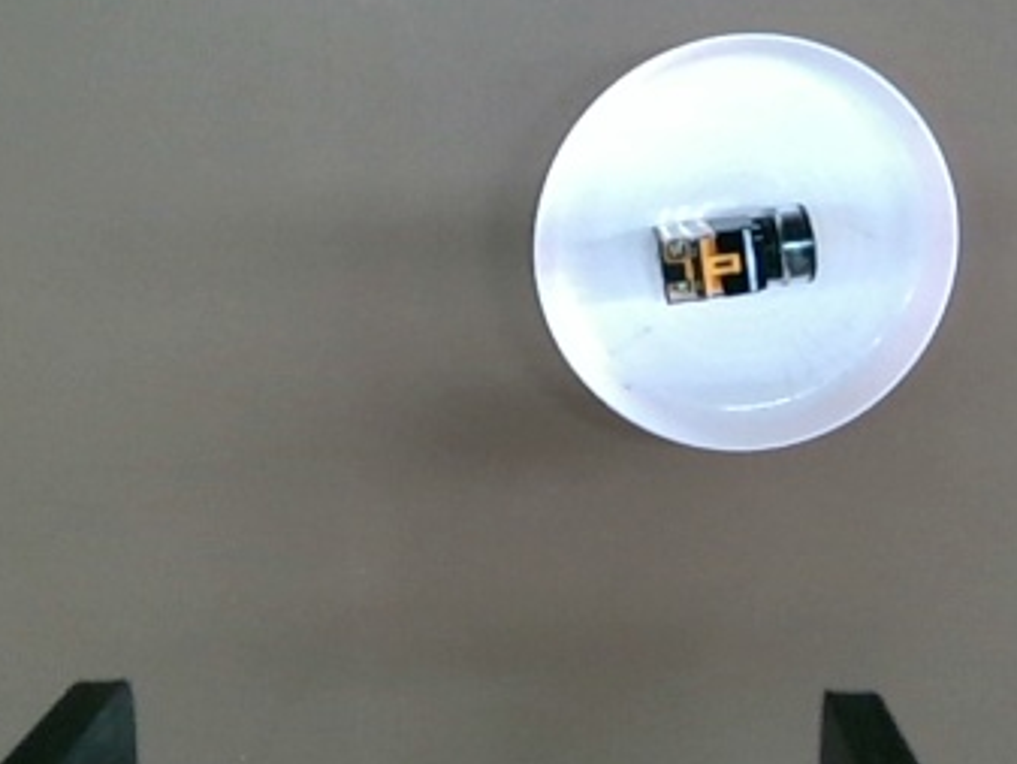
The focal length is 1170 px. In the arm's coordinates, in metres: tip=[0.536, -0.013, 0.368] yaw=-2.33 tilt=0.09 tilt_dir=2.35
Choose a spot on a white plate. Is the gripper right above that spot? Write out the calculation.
White plate: at (743, 122)
Where the gripper would land: (534, 265)
Offset right in the picture ≈ 0.091 m
Offset up in the picture ≈ 0.061 m
Picture right, in the arm's axes = (cos(yaw), sin(yaw)) = (cos(-2.33), sin(-2.33)) = (-0.688, -0.725)
Picture up, in the arm's axes = (-sin(yaw), cos(yaw)) = (0.725, -0.688)
Move = offset right × picture right + offset up × picture up = 0.091 × (-0.688, -0.725) + 0.061 × (0.725, -0.688) = (-0.018, -0.108) m
Goal = tip + move = (0.536, -0.013) + (-0.018, -0.108) = (0.518, -0.121) m
Distance to move = √((-0.018)² + (-0.108)²) = 0.109 m
Lined up (within 0.02 m)? 0.109 ≥ 0.02, so no
